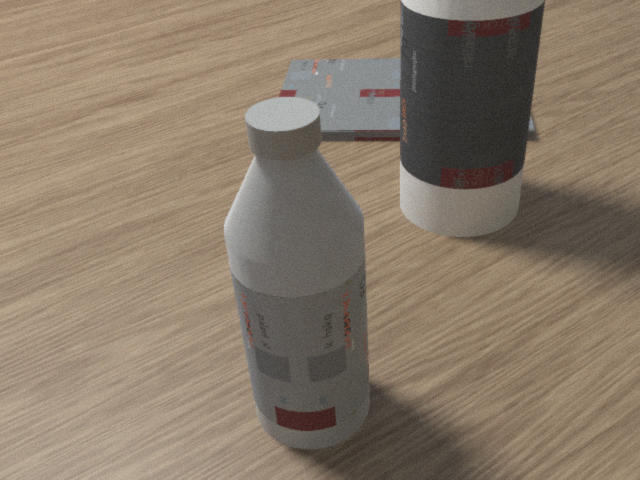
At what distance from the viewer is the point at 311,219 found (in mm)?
286

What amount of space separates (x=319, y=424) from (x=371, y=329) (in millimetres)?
92

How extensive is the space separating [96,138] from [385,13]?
405mm

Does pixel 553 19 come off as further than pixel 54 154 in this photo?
Yes

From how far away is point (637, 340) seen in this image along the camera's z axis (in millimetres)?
407

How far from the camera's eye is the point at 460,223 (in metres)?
0.489

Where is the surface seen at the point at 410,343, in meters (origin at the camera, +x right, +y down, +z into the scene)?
(0.054, 0.061, 0.416)

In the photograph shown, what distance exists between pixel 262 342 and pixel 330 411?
0.178 ft

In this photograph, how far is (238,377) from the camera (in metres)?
0.403

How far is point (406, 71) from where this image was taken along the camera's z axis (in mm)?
453

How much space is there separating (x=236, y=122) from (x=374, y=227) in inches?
8.42

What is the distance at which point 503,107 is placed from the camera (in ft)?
1.439

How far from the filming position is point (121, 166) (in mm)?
606

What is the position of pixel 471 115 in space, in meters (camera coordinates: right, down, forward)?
(0.095, -0.078, 0.439)

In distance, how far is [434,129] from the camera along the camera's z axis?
17.85 inches

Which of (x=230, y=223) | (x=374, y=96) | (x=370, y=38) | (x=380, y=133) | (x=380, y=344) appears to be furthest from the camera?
(x=370, y=38)

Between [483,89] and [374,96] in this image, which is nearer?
[483,89]
